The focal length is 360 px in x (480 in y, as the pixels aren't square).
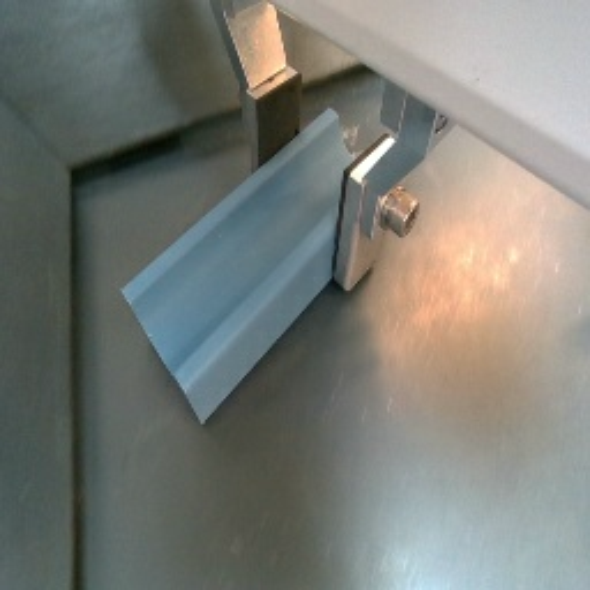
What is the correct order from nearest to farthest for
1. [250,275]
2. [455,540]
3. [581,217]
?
1. [455,540]
2. [250,275]
3. [581,217]

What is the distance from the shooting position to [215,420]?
0.121m

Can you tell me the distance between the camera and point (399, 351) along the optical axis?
130 mm

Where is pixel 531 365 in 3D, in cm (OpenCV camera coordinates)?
(8.5, 1.8, 12.5)

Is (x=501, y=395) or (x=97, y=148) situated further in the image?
(x=97, y=148)

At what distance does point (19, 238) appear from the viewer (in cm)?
13.2

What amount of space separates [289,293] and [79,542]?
8.8 centimetres

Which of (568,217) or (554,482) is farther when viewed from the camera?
(568,217)

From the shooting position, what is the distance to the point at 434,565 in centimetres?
10.0

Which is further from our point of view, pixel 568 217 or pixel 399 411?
pixel 568 217

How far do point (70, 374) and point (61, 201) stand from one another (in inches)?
2.53

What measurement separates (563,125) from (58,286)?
0.498 feet

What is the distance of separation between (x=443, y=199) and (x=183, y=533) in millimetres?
144

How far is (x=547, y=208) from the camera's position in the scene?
6.16 inches

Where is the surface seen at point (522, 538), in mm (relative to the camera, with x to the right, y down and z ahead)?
(67, 52, 102)

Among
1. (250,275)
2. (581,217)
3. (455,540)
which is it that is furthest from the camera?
(581,217)

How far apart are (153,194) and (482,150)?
16.0 centimetres

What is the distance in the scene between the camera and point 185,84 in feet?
0.573

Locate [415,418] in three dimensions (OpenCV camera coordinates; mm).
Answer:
(42, 30, 119)

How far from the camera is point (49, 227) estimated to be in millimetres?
145

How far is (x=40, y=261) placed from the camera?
13.4cm

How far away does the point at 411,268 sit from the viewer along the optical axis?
5.73 inches
